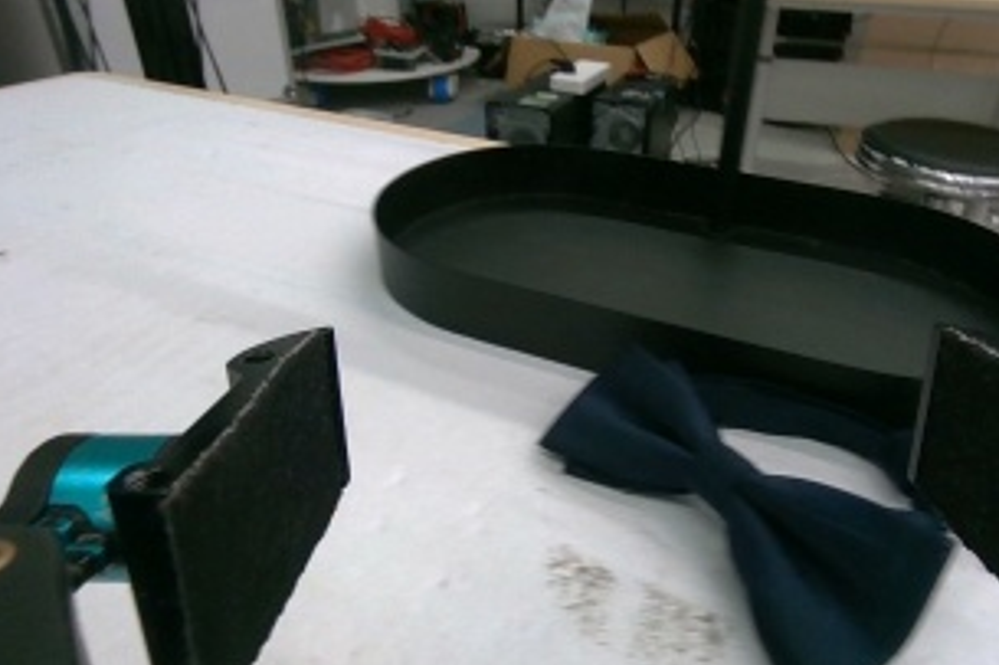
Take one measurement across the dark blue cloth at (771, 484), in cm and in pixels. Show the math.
True size ≈ 10.8 cm
Edge pixels: (635, 352), (913, 621)
Apparent size = √((913 - 635)² + (621 - 352)²) = 387 px
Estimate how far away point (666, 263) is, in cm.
34.4
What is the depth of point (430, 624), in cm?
17.9
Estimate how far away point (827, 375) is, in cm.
23.0
